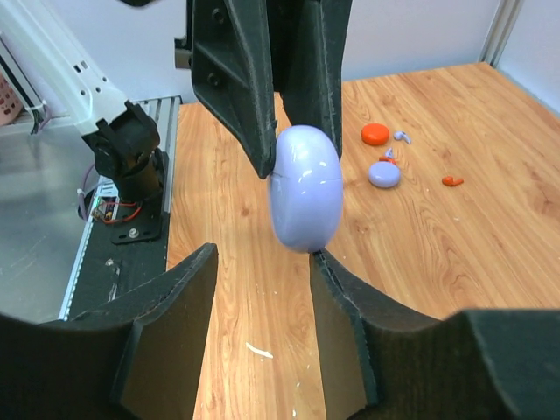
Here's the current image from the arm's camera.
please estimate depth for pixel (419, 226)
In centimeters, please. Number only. 47.4
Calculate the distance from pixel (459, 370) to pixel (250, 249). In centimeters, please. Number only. 43.5
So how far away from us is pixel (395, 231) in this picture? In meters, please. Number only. 0.470
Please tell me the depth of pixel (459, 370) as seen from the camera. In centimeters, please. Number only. 3.7
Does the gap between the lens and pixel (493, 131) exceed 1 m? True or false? False.
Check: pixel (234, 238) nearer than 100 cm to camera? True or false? True.
